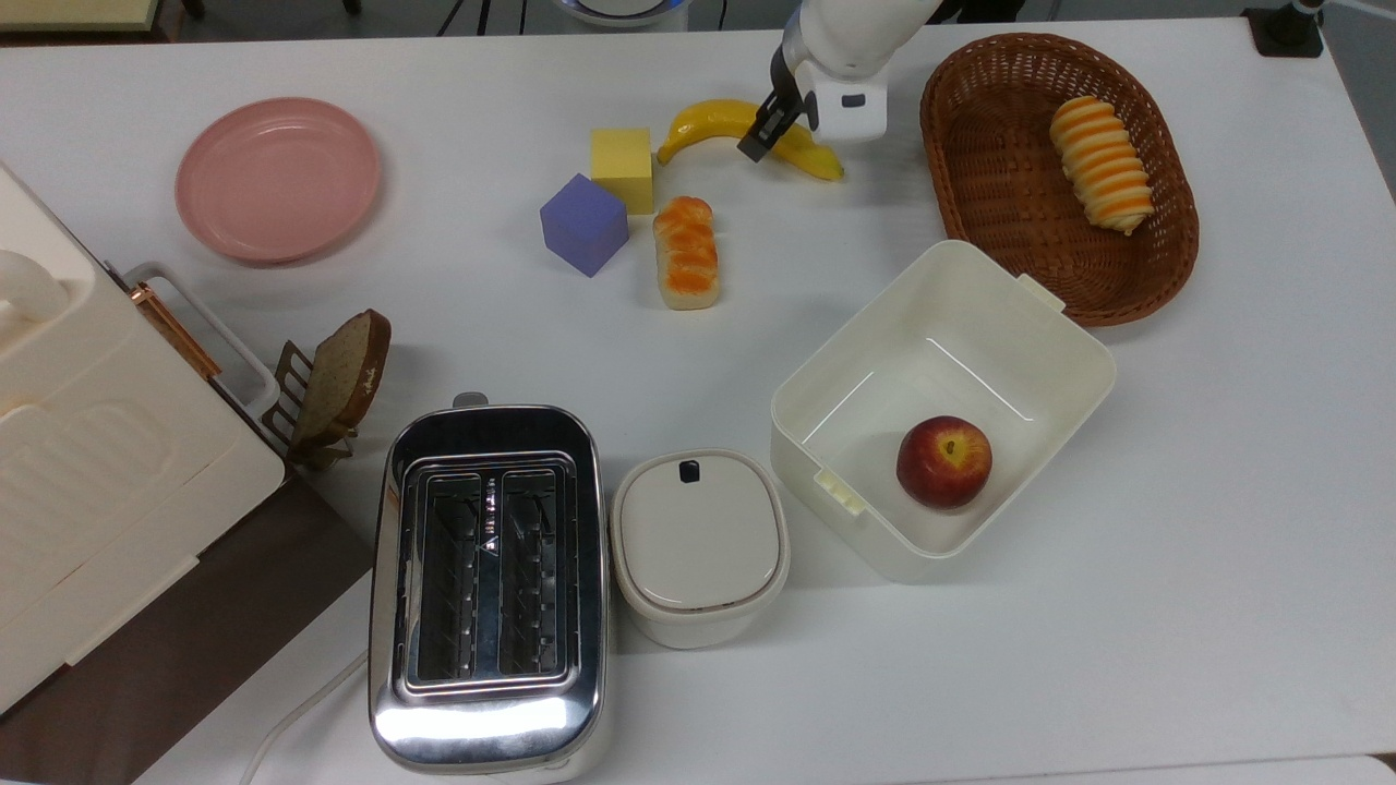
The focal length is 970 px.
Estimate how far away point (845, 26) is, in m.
0.752
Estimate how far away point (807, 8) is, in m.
0.797
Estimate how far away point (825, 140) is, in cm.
83.7
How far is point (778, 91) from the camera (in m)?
0.900
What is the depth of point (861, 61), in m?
0.795
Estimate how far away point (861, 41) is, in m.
0.758
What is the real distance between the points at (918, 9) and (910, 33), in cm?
3.7
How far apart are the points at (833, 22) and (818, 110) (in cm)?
8.4
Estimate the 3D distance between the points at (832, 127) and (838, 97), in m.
0.025
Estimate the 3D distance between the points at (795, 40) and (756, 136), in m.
0.120
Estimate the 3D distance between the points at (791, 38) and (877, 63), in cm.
7.8
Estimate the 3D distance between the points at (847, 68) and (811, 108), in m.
0.050
